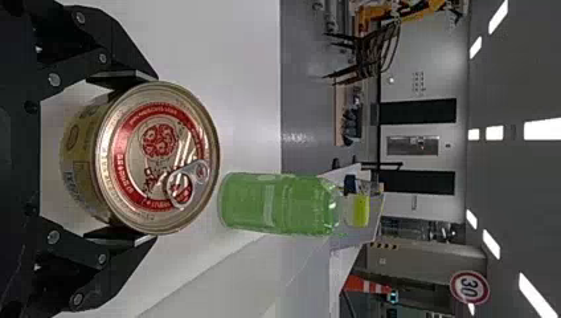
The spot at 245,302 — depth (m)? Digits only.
0.226
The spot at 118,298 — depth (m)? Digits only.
0.201
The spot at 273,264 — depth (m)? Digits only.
0.301
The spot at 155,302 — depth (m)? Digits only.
0.231
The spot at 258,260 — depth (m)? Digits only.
0.313
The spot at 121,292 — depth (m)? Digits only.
0.203
